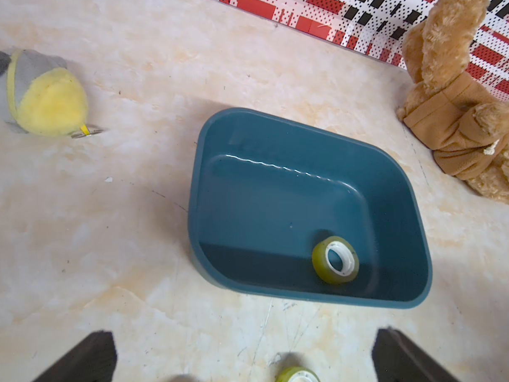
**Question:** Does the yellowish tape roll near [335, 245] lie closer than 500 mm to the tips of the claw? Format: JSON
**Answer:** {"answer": true}

